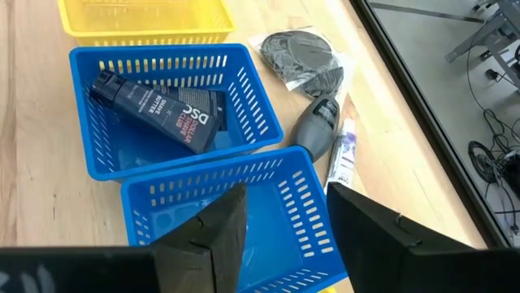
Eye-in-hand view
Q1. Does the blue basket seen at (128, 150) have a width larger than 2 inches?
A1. yep

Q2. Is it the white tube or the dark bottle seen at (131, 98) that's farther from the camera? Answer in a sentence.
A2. The white tube is further.

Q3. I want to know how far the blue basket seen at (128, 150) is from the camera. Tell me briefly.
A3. Close to 9.3 inches.

